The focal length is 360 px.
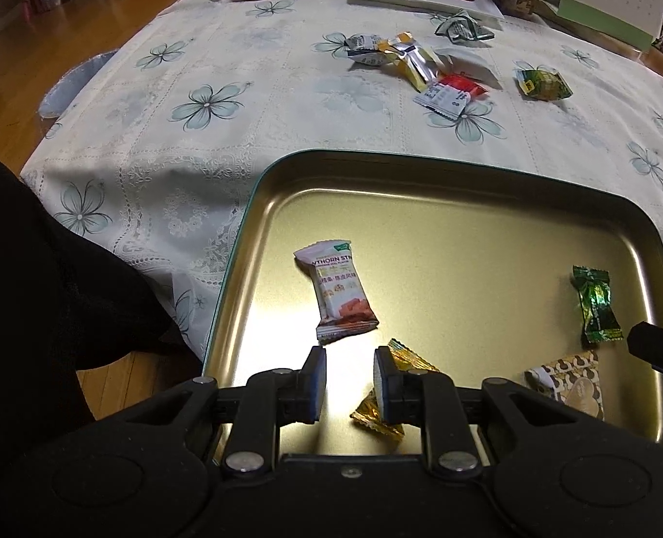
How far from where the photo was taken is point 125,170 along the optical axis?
288mm

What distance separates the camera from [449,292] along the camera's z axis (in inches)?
8.59

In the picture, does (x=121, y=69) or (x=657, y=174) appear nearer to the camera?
(x=657, y=174)

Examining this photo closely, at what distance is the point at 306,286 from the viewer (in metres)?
0.22

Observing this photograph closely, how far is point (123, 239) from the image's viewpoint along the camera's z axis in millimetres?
298

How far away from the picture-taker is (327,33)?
39.7 cm

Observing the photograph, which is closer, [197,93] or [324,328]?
[324,328]

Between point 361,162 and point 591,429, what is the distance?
215mm

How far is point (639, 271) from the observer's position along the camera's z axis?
215mm

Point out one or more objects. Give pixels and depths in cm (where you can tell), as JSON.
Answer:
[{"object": "green packet", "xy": [543, 84], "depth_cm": 31.9}, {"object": "hawthorn strip packet", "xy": [340, 294], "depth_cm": 20.3}, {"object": "gold tin tray", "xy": [398, 161], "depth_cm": 23.5}, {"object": "green foil candy", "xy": [594, 305], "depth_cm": 19.3}, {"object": "gold candy", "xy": [371, 414]}, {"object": "brown-and-white patterned packet", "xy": [572, 383], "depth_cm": 16.9}]

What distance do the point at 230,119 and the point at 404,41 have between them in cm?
20.4

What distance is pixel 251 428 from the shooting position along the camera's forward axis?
72 mm

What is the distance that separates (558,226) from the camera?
0.24m

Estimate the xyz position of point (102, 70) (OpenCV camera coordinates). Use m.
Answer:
(-0.342, -0.290, 0.393)

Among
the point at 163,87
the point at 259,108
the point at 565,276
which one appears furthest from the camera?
the point at 163,87

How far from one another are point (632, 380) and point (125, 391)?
621 mm

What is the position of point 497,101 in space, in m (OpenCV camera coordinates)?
(0.173, -0.178, 0.324)

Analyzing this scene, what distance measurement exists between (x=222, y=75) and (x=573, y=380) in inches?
16.79
